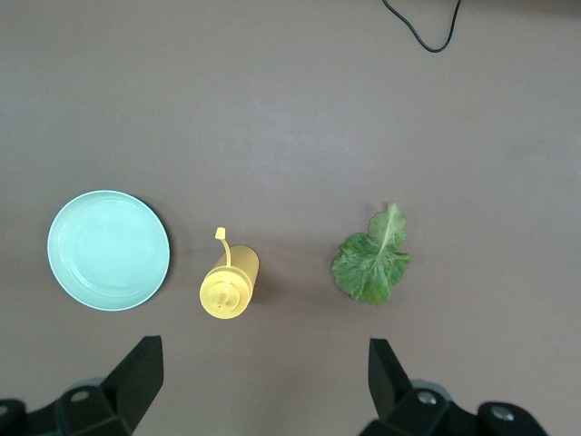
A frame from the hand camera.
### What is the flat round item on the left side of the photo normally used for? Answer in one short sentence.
It is normally used for serving or holding food.

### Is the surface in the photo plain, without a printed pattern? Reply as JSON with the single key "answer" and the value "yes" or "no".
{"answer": "yes"}

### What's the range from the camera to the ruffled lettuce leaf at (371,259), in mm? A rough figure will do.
572 mm

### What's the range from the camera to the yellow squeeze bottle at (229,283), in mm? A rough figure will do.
417 mm

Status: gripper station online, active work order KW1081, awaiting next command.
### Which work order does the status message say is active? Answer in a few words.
Work order KW1081

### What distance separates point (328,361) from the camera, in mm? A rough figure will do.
608 mm

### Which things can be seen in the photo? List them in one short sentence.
There is a mint-green plate, a yellow squeeze bottle, a green lettuce leaf, a dark cable and black gripper parts.

